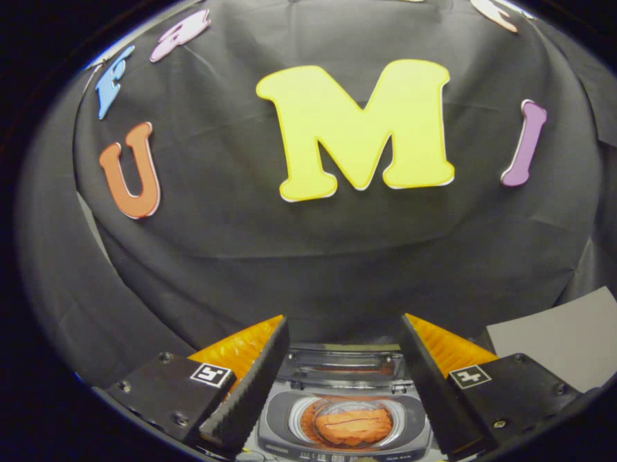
Question: quick check: pixel column 413, row 342 or pixel column 424, row 97 closer to cam?
Answer: pixel column 413, row 342

Question: Compute the depth of pixel column 258, row 343 in camera coordinates. A rough figure will do.
Answer: 11 centimetres

Question: For pixel column 227, row 281 and pixel column 251, row 108, which is farther from the camera?
Answer: pixel column 227, row 281

Question: Check whether the distance from the camera to pixel column 414, row 321 is below 6 centimetres. (Y/N)
Answer: N

Question: Estimate the distance between the camera and pixel column 244, row 292. A rough figure will do.
Answer: 65 centimetres

Question: Straight-line distance, pixel column 414, row 321 to pixel column 424, row 97? A rough figure will do.
Answer: 44 centimetres

Question: Estimate the real-world distance between pixel column 251, row 108 and pixel column 244, row 292. A rough figure will do.
Answer: 57 centimetres

